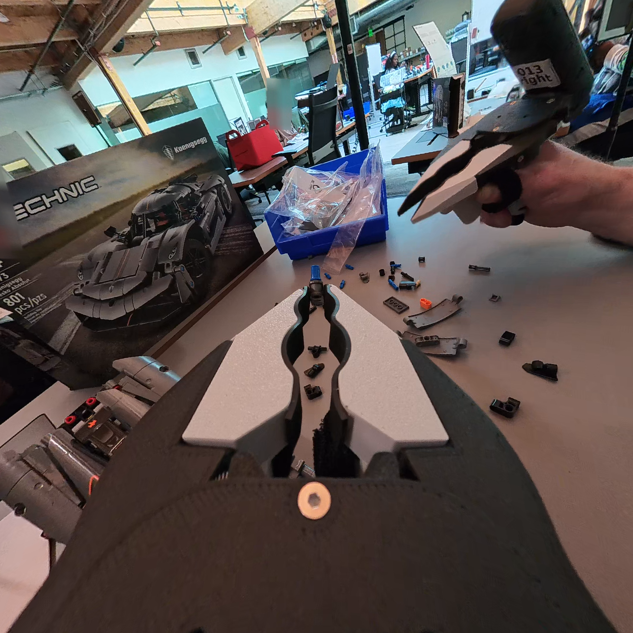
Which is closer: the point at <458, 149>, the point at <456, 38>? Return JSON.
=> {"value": "point at <458, 149>"}
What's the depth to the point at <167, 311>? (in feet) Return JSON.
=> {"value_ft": 1.5}
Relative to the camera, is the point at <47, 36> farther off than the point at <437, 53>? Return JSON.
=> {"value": true}
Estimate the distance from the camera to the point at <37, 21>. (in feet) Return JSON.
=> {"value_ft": 13.8}
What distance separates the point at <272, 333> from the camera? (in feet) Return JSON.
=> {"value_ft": 0.3}
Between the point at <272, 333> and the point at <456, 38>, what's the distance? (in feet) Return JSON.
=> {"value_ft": 23.6}
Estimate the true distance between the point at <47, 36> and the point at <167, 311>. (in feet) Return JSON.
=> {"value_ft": 23.9}
